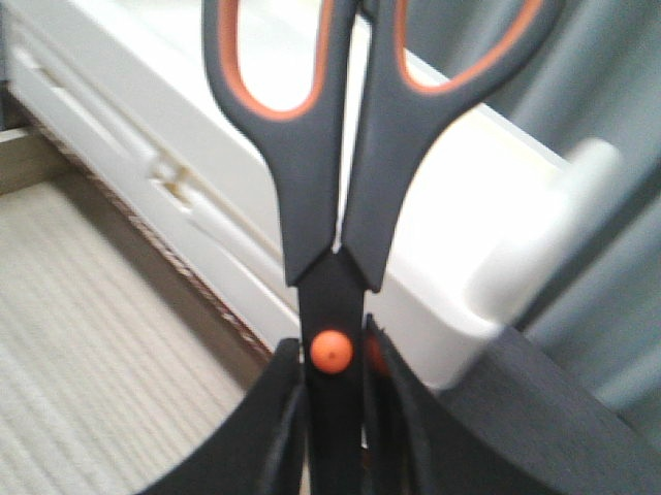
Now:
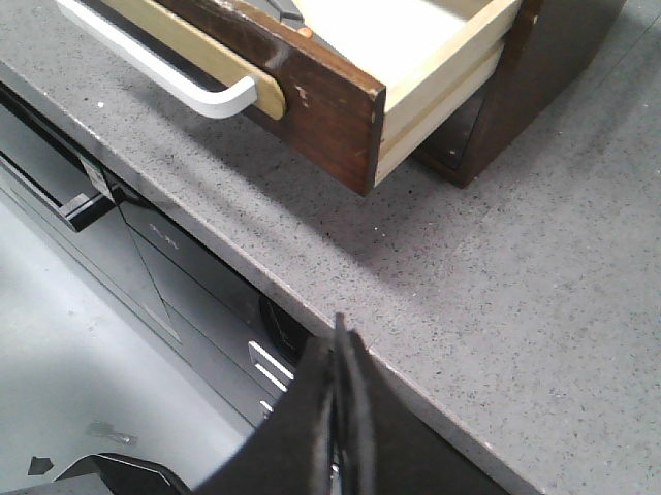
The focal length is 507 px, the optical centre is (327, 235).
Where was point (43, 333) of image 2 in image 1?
out of view
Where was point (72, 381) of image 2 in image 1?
out of view
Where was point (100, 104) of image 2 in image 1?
out of view
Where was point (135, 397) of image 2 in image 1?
out of view
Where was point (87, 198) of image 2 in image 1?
out of view
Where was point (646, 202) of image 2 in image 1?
out of view
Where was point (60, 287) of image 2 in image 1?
out of view
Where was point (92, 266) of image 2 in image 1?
out of view
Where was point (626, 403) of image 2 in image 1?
out of view
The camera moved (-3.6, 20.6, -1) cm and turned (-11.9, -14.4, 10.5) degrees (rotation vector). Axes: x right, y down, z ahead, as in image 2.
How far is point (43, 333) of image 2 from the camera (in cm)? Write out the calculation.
Match in image 1: out of view, so can't triangulate
Depth by eye ≈ 128.3 cm
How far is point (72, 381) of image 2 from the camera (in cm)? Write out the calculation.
Match in image 1: out of view, so can't triangulate
Depth by eye ≈ 121.8 cm
